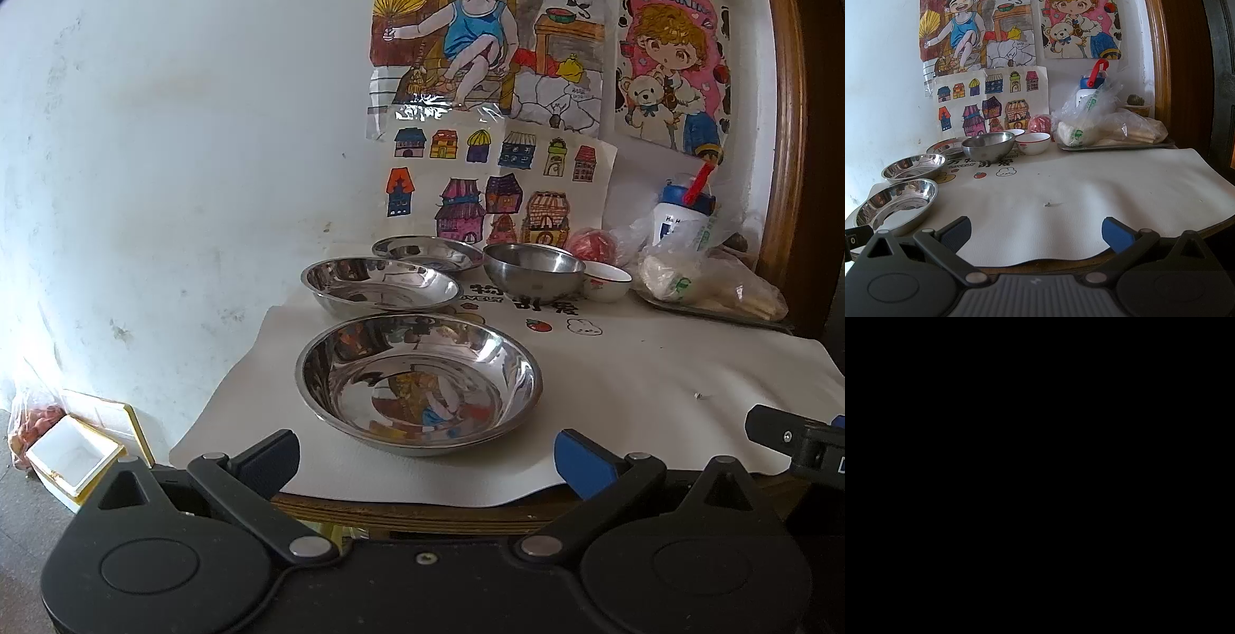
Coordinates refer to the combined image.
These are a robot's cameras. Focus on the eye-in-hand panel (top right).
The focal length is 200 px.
Input: Straight-line distance, the bagged food at x=1089, y=126 to point x=1076, y=37?
Output: 32.7 cm
Input: How much is the distance from point x=906, y=55 to point x=940, y=177?
Output: 47.7 cm
Input: I need to know: is point x=1016, y=28 nearer the camera than the bagged food at x=1089, y=126 is? Write 1 for yes and 0 for no.
Output: 0
Input: distance from camera to point x=1143, y=172?
Output: 34.2 cm
Input: Depth of point x=906, y=55 minus depth of point x=940, y=177?
Output: 11.6 cm
Input: I'm wondering how far point x=1016, y=28 is from point x=868, y=174.
Output: 82.9 cm
Input: How far off is point x=1076, y=37 from whoever took this picture?
Output: 54.7 cm
